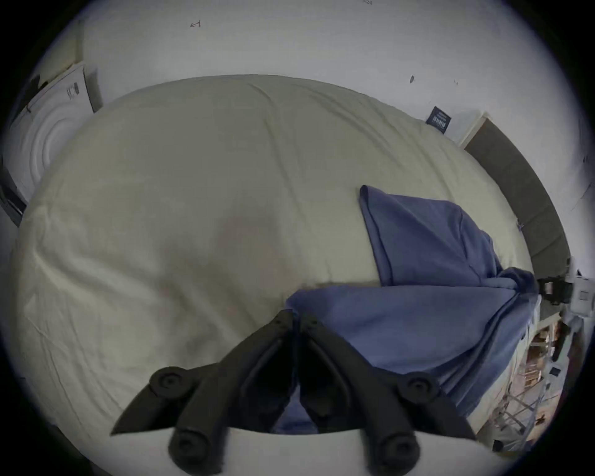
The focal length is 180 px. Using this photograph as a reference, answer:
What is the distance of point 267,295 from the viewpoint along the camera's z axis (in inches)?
5.03

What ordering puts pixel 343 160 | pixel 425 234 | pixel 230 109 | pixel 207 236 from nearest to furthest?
pixel 207 236 → pixel 425 234 → pixel 343 160 → pixel 230 109

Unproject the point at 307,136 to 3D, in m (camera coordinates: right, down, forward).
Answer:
(0.015, -0.157, 0.241)

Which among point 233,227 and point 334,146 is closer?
point 233,227

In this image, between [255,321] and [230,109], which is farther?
[230,109]

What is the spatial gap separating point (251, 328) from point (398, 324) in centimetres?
12.0

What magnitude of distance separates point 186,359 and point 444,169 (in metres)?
0.59

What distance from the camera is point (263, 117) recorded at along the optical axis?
254 mm

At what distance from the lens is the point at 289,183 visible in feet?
0.60

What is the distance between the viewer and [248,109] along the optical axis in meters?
0.27

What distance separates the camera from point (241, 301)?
12.2 centimetres

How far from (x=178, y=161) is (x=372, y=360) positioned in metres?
0.29

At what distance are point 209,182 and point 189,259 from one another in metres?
0.09

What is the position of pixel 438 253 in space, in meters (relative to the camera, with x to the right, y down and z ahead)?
(0.169, 0.018, 0.167)

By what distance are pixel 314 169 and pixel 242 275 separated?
149mm

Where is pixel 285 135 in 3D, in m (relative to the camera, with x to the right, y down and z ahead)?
(-0.018, -0.154, 0.233)

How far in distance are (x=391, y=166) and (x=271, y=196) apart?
0.715ft

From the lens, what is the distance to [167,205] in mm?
144

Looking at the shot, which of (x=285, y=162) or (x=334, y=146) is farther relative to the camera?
(x=334, y=146)

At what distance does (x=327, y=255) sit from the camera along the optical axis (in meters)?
0.15

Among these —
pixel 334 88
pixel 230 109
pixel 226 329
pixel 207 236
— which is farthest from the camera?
pixel 334 88

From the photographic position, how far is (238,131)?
22.0cm

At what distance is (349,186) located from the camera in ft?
0.66
